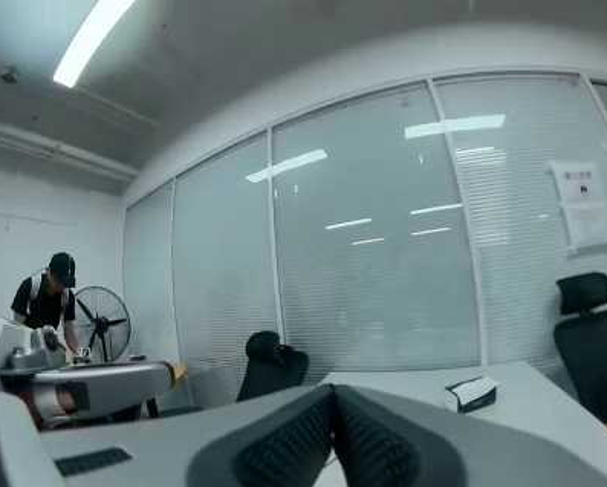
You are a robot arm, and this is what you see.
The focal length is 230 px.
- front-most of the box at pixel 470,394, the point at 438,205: The box at pixel 470,394.
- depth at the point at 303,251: 1.34 metres.
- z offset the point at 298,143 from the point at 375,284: 0.38 metres.
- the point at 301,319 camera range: 1.27 metres.
